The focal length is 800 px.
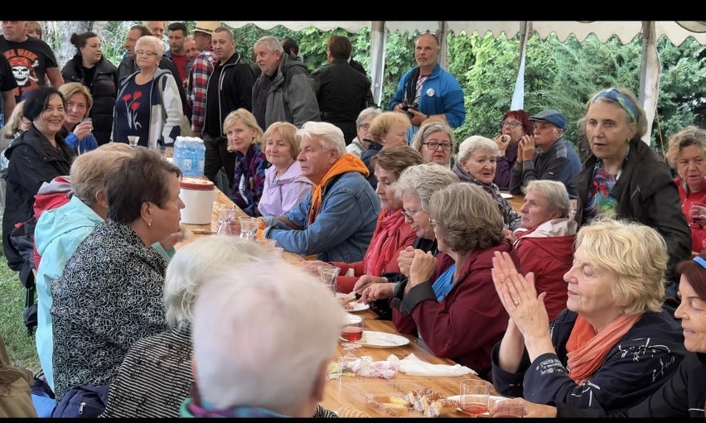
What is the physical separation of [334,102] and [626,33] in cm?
308

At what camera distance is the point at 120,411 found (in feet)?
6.35

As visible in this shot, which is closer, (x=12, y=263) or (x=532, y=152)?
(x=12, y=263)

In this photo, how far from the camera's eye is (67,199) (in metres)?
4.21

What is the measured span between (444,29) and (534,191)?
6238 mm

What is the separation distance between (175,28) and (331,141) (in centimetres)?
576

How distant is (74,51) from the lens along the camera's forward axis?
1207 centimetres

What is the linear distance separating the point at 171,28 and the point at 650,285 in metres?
8.40

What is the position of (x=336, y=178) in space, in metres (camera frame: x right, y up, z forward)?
(-0.09, 0.19, 4.57)

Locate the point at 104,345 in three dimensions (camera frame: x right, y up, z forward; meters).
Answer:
(-0.76, -0.41, 2.46)

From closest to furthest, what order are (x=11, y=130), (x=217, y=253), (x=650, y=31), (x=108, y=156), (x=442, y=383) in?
(x=217, y=253)
(x=442, y=383)
(x=108, y=156)
(x=11, y=130)
(x=650, y=31)

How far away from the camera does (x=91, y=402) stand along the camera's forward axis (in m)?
2.36

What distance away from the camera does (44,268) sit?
312 cm

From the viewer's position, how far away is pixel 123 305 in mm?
2455

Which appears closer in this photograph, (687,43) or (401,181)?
(401,181)

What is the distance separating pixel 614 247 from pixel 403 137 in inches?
146

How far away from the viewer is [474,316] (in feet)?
9.30

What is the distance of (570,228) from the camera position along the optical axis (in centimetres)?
402

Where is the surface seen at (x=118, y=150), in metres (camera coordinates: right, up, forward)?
(-1.01, 0.26, 3.45)

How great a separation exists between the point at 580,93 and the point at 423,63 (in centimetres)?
524

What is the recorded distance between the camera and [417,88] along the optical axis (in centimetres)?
826

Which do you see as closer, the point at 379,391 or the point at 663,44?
the point at 379,391

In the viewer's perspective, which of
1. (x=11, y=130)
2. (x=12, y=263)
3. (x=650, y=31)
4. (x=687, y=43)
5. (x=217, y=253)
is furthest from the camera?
(x=687, y=43)
